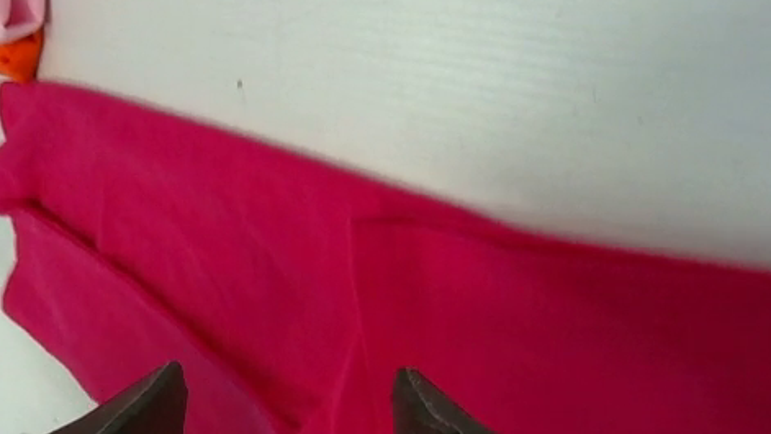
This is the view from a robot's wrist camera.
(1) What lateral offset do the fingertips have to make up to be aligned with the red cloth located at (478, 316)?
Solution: 0.060 meters right, roughly.
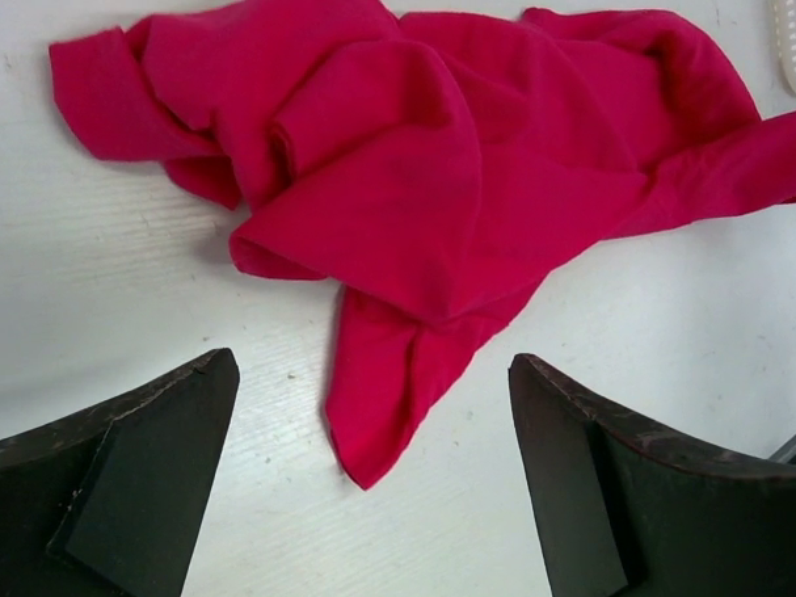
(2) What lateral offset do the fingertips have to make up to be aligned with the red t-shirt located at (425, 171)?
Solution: 0.021 meters right, roughly.
